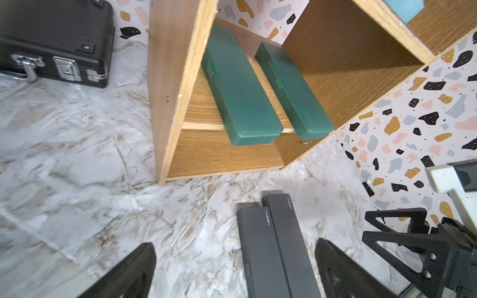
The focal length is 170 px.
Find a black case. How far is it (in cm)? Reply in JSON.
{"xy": [55, 34], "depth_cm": 28.3}
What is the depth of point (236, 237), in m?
0.323
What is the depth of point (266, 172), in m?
0.438
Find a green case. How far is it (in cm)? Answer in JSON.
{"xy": [312, 123], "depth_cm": 25.4}
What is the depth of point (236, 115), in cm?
18.8
